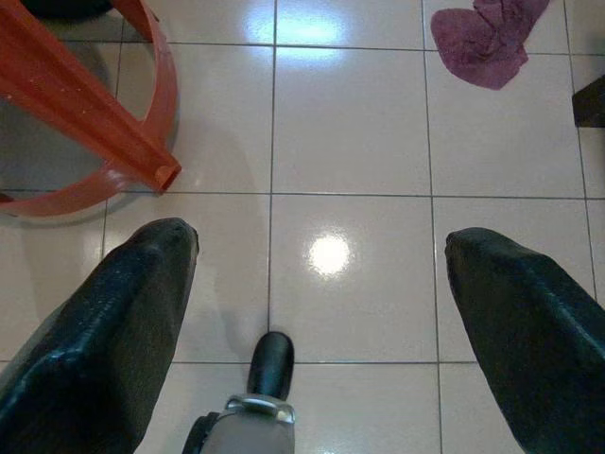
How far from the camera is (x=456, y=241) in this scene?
0.10m

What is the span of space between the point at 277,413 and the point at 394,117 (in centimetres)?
57.6

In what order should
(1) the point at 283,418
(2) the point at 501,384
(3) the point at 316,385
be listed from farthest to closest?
(3) the point at 316,385
(1) the point at 283,418
(2) the point at 501,384

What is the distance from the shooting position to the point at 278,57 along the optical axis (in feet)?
2.38

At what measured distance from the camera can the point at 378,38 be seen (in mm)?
738

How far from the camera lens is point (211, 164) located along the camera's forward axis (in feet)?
2.28

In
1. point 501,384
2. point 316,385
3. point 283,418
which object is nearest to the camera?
point 501,384

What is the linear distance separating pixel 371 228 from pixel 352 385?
0.27 meters

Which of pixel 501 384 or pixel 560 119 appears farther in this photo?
pixel 560 119

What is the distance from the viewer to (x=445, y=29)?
2.451 feet

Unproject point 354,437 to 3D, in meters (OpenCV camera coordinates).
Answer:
(0.085, 0.354, 0.634)

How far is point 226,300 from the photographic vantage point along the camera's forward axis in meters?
0.67

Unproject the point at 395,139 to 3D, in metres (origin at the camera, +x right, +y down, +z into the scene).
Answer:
(0.171, -0.156, 0.713)

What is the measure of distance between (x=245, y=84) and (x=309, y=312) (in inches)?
17.08

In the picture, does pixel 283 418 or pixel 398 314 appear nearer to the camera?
pixel 283 418

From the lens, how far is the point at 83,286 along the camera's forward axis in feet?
0.21

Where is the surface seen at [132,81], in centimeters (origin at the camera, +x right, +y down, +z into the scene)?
(-31.3, -26.0, 70.0)

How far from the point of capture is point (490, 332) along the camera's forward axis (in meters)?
0.08

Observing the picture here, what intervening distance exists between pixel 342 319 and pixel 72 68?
1.716 ft

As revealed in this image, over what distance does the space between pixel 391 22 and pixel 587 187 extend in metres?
0.48

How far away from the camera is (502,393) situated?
0.252 ft

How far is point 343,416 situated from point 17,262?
2.037ft
